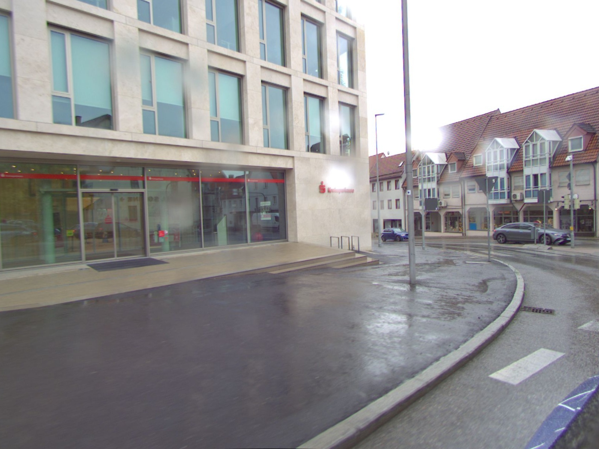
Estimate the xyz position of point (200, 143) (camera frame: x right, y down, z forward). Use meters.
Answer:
(-3.82, -3.01, 14.05)

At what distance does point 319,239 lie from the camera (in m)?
19.0

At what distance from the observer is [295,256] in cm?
1217

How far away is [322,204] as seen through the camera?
19.2m

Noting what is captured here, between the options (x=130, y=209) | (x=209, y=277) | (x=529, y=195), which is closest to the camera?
(x=209, y=277)

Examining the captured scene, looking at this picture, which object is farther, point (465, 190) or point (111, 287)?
point (465, 190)

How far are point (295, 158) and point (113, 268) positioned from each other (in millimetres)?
9732

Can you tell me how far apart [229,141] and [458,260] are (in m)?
10.0

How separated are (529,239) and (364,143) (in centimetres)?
1399

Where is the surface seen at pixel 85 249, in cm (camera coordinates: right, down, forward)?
(-753, 84, 1257)

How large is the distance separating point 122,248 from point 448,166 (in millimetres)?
43167

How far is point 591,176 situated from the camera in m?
33.2

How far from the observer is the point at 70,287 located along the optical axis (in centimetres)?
823

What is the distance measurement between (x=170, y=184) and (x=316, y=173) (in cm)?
3044

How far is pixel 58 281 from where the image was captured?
30.2 ft

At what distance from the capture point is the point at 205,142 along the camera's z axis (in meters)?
14.2

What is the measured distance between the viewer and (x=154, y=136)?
12716mm

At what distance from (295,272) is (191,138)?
6.87m

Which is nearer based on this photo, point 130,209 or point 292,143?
point 292,143

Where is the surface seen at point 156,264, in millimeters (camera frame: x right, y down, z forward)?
(-4598, 1236, 11656)

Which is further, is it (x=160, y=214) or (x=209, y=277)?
(x=160, y=214)

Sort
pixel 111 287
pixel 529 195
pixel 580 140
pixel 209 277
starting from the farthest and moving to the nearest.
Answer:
pixel 529 195 > pixel 580 140 > pixel 209 277 > pixel 111 287

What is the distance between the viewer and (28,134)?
10.1 m
